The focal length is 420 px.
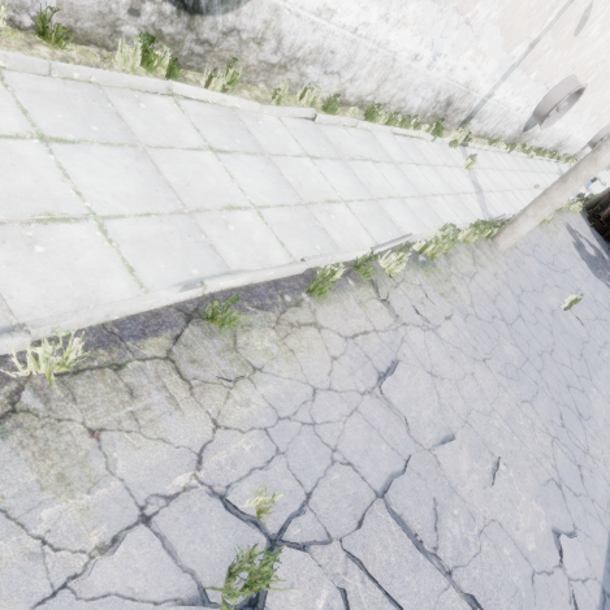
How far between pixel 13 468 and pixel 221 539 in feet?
4.53

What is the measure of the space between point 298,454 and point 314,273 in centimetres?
249

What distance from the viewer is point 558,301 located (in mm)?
10340

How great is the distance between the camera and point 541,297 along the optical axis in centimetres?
979

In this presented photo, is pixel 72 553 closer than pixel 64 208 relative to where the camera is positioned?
Yes

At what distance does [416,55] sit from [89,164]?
824 centimetres

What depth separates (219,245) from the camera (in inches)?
191

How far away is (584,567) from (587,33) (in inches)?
674

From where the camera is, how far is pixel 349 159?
8.23 metres

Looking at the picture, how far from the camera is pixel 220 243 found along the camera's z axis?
4882 millimetres

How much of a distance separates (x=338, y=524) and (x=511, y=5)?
40.9 feet

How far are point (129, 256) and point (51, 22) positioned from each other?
3159mm

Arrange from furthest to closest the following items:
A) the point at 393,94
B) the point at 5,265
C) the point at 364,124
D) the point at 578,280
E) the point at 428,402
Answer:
the point at 578,280, the point at 393,94, the point at 364,124, the point at 428,402, the point at 5,265

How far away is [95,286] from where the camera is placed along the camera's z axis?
375 centimetres

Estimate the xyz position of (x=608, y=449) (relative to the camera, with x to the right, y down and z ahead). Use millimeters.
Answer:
(5643, 2683, 6978)

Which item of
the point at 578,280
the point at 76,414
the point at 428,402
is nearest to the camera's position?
the point at 76,414

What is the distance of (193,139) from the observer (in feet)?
19.1

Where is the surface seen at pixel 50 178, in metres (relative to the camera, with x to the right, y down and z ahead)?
(-2.29, -1.12, 4.19)

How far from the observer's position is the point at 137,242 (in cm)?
427

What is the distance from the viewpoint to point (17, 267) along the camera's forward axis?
351 centimetres

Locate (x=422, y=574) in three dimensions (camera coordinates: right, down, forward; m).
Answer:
(1.08, 2.48, 3.52)

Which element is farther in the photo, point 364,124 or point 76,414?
point 364,124

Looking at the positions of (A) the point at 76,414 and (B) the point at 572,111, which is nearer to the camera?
(A) the point at 76,414
